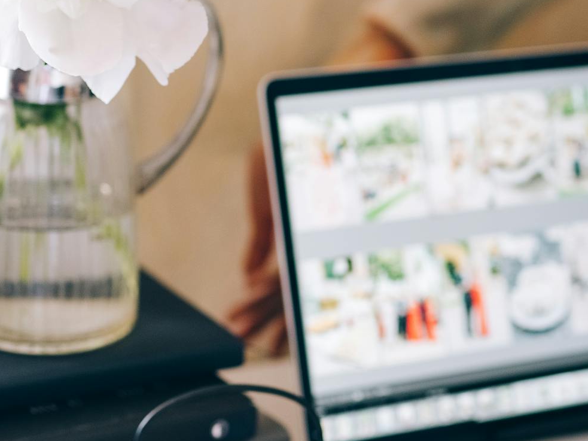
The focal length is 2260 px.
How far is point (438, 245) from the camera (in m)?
1.091
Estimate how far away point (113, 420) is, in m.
0.990
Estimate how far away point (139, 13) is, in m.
0.926
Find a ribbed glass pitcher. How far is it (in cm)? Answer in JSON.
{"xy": [56, 213], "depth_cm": 102.1}
